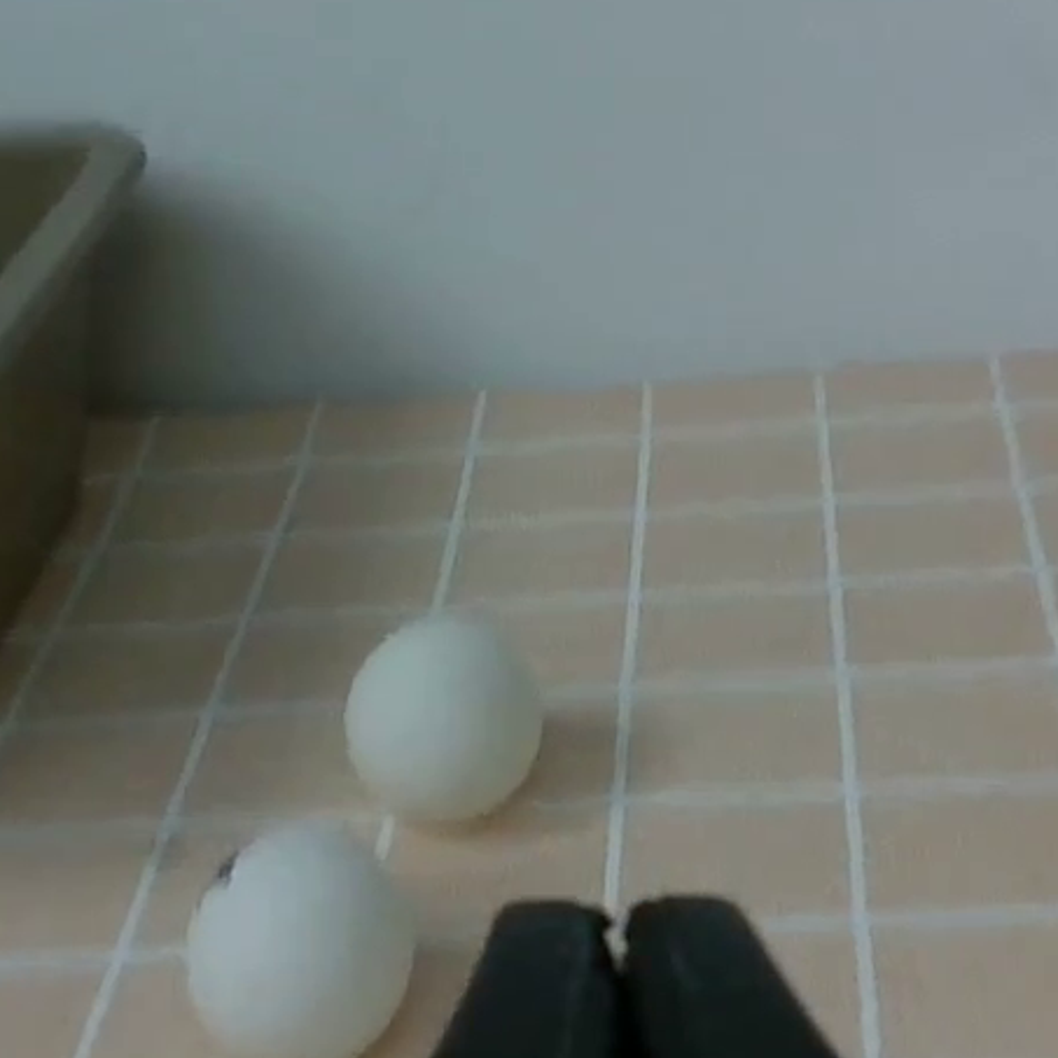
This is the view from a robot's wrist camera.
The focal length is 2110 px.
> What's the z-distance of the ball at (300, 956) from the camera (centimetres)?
36.0
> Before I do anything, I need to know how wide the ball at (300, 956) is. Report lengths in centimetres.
4.0
